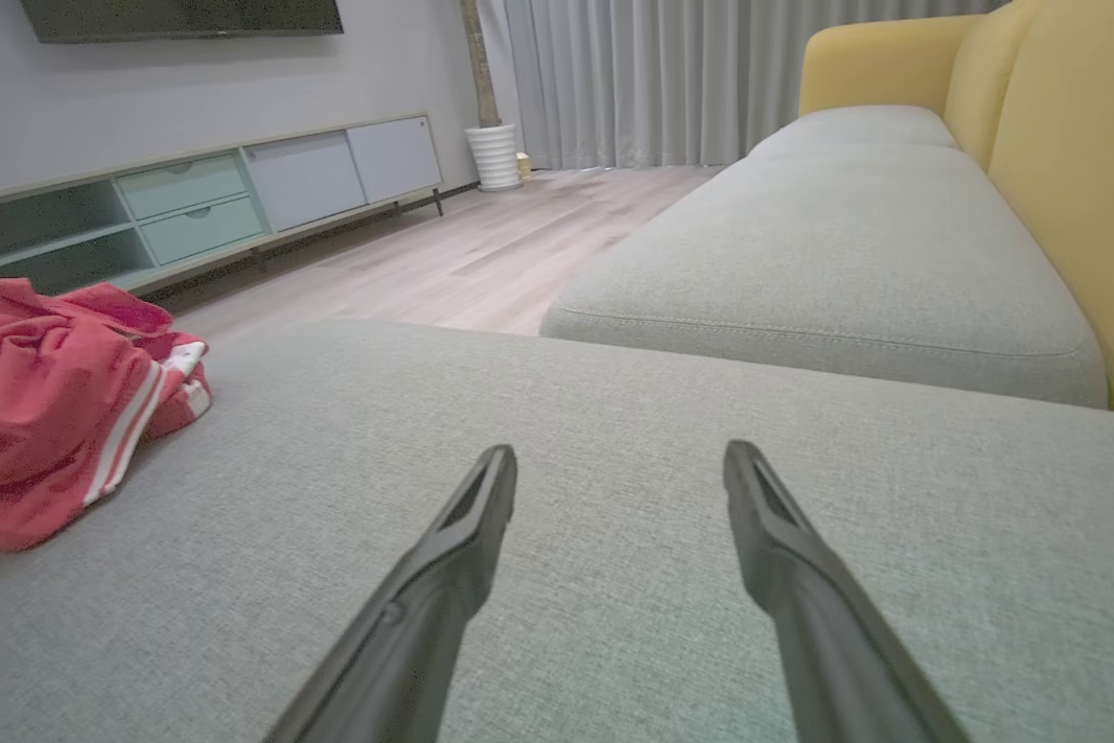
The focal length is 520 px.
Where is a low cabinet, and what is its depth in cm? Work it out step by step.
Pixel: (204, 198)
Edge pixels: (176, 156), (200, 271)
Span in the image = sqrt((200 - 176)**2 + (271 - 156)**2) = 117 px
Actual span ~ 38.4 cm
Distance from the camera = focal length * actual span / span in the image = 520 * 38.4 / 117 = 170.7 cm
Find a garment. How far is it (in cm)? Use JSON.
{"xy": [36, 408], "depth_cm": 25.6}
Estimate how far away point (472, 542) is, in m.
0.084
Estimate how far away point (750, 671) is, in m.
0.160
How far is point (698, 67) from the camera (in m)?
3.211
